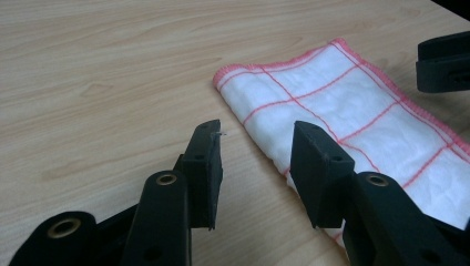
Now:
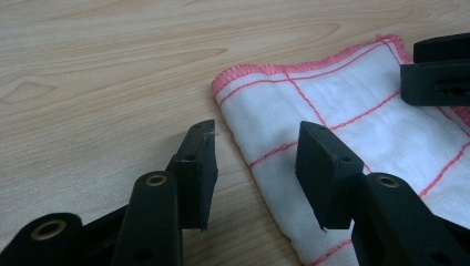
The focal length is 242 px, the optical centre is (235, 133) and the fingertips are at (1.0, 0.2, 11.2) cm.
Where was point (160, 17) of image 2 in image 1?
[173, 40]
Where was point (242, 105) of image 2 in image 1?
[234, 88]
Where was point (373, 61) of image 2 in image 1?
[325, 58]
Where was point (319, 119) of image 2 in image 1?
[287, 93]
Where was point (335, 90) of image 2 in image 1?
[297, 77]
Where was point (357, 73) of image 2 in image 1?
[313, 66]
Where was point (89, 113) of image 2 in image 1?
[135, 99]
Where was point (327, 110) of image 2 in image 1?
[292, 87]
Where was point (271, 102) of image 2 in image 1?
[253, 85]
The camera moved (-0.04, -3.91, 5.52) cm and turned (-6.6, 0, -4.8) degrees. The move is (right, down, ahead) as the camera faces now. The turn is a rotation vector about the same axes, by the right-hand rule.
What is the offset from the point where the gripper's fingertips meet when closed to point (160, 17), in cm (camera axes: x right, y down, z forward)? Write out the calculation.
Match in image 1: (173, 40)
Lens distortion: small
Corrected for the turn = (173, 40) rotated by (6.6, 0, 4.8) degrees = (179, 1)
Shift in x = 179 − 160 = 19 px
Pixels from centre = 179 − 235 = -56 px
Depth = (focal length × move right − pixels from centre × move ahead) / shift = (242 × (-0.04) − (-56) × 5.52) / 19 = (-9.68 − (-309.12)) / 19 = 299.44 / 19 = 15.8 cm
Right of the camera = (x − centre x) × depth / focal length = (160 − 235) × 15.8 / 242 = -4.9 cm
Down from the camera = (y − centre y) × depth / focal length = (17 − 133) × 15.8 / 242 = -7.6 cm
Offset = (right, down, depth) − fingertips = (-4.9, -7.6, 15.8) − (1.0, 0.2, 11.2) = (-5.9, -7.8, 4.6) cm
Between the fingers? no
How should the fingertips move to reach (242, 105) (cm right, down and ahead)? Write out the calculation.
Match in image 1: (234, 88)
Lens distortion: small
Corrected for the turn = (234, 88) rotated by (6.6, 0, 4.8) degrees = (239, 59)
Shift in y = 59 − 105 = -46 px
Pixels from centre = 59 − 133 = -74 px
Depth = (focal length × move down − pixels from centre × move ahead) / shift = (242 × (-3.91) − (-74) × 5.52) / (-46) = (-946.22 − (-408.48)) / (-46) = -537.74 / (-46) = 11.7 cm
Right of the camera = (x − centre x) × depth / focal length = (242 − 235) × 11.7 / 242 = 0.3 cm
Down from the camera = (y − centre y) × depth / focal length = (105 − 133) × 11.7 / 242 = -1.4 cm
Offset = (right, down, depth) − fingertips = (0.3, -1.4, 11.7) − (1.0, 0.2, 11.2) = (-0.7, -1.6, 0.5) cm
Between the fingers? maybe
